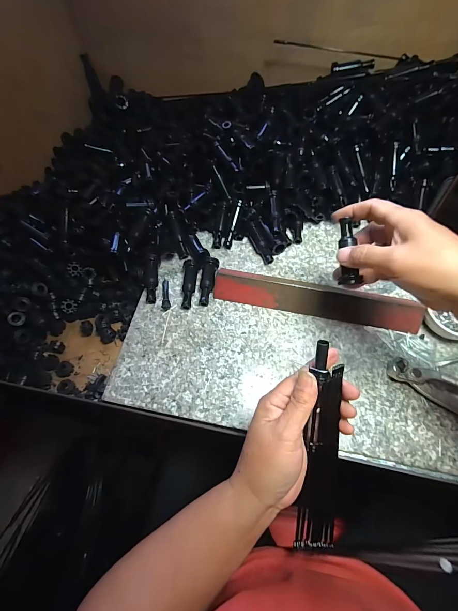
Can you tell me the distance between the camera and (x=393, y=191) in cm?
43.8

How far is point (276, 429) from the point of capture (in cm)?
24.1

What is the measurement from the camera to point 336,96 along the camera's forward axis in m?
0.510

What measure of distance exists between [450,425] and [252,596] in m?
0.259

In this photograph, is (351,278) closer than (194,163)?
Yes

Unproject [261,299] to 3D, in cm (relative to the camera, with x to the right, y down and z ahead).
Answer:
(4.2, -0.8, 39.3)

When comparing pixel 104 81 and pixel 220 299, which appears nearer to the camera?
pixel 220 299

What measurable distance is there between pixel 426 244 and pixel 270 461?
0.674ft

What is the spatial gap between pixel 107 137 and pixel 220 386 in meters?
0.525

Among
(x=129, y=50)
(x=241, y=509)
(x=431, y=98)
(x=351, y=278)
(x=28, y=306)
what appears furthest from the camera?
(x=129, y=50)

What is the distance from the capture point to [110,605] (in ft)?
0.800

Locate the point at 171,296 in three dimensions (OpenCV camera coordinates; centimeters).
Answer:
(-7.8, -1.1, 40.3)

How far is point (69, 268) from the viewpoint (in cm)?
41.1

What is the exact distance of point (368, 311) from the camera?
38.0 cm

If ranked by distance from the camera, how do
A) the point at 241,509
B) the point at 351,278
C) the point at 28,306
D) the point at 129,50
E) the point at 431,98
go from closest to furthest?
the point at 241,509
the point at 351,278
the point at 28,306
the point at 431,98
the point at 129,50

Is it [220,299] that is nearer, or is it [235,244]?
[220,299]

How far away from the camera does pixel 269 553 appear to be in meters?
0.341

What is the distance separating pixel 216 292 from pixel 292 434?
210mm

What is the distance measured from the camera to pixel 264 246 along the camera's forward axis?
1.405ft

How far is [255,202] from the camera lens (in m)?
0.470

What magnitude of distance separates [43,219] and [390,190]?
0.510m

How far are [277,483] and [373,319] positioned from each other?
0.240 meters

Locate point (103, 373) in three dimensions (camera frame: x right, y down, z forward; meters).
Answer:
(-0.159, 0.086, 0.379)
